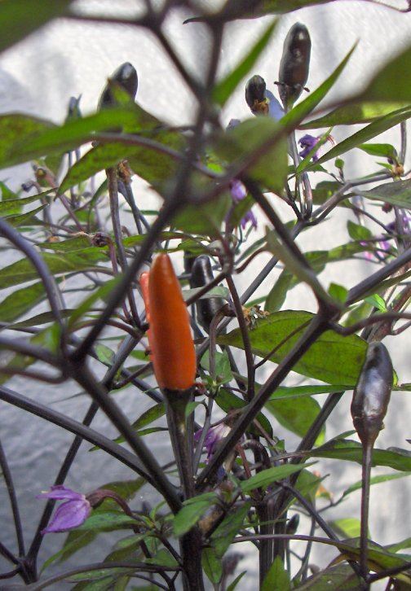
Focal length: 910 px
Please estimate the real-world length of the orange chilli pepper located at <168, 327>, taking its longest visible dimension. 1.1 inches
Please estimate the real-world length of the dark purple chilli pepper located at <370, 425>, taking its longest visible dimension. 2.2 inches
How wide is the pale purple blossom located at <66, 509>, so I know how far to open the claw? 0.5 inches
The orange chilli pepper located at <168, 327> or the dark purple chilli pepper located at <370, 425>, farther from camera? the dark purple chilli pepper
